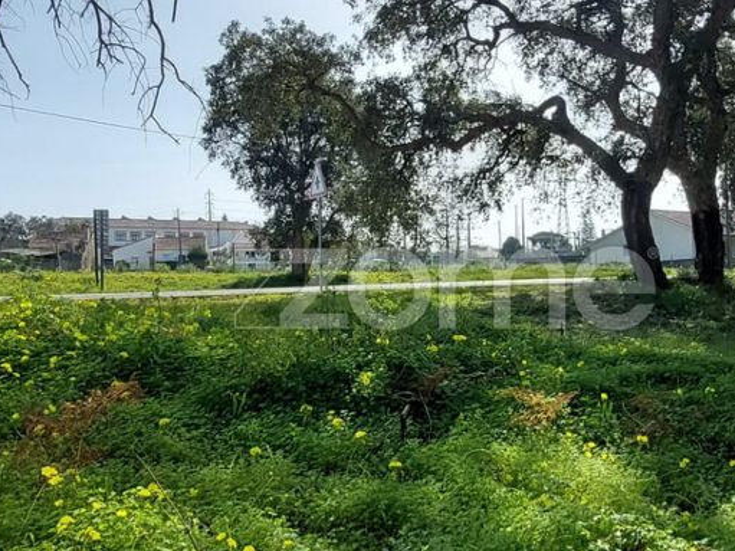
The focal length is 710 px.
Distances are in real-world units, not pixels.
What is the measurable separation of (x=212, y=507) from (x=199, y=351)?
2611 millimetres

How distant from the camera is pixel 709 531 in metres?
2.99

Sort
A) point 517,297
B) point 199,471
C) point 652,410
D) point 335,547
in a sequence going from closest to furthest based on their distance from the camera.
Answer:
1. point 335,547
2. point 199,471
3. point 652,410
4. point 517,297

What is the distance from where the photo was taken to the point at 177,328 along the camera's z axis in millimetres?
6568

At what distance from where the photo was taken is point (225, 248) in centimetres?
5531

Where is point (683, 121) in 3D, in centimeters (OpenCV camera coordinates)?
(598, -287, 1275)

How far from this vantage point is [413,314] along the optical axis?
780 cm

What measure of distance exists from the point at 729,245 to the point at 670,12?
21.1 meters

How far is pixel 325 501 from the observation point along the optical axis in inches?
133

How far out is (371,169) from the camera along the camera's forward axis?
13.3 metres

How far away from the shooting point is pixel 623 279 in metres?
14.5

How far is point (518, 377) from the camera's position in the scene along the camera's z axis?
5632 mm

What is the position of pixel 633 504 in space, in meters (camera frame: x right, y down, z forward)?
(1.28, 1.09, 3.23)

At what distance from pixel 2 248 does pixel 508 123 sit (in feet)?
163

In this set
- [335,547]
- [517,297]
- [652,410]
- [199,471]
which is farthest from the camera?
[517,297]

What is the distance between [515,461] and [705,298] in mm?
9500

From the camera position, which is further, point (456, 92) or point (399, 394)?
point (456, 92)

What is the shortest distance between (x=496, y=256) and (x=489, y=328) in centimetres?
2504

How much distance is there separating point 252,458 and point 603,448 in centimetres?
209

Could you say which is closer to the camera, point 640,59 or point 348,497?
point 348,497

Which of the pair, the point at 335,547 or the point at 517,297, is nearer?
the point at 335,547

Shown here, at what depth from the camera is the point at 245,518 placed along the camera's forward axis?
3.11 m

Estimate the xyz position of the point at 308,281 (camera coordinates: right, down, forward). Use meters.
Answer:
(-1.41, 0.17, 19.14)
